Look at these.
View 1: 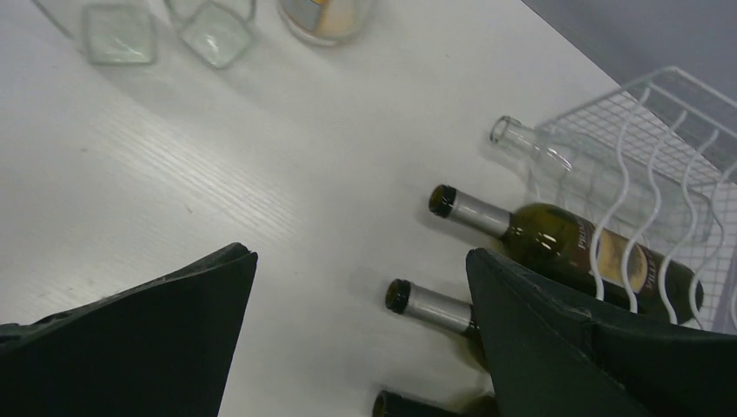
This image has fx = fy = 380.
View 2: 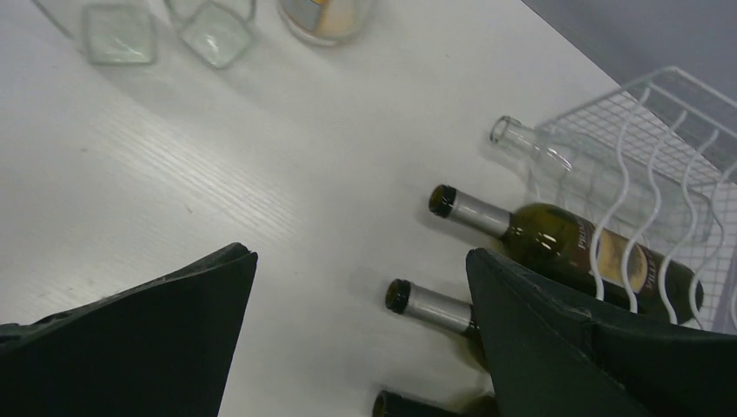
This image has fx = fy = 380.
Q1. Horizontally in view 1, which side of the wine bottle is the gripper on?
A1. left

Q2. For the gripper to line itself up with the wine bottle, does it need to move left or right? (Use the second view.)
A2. right

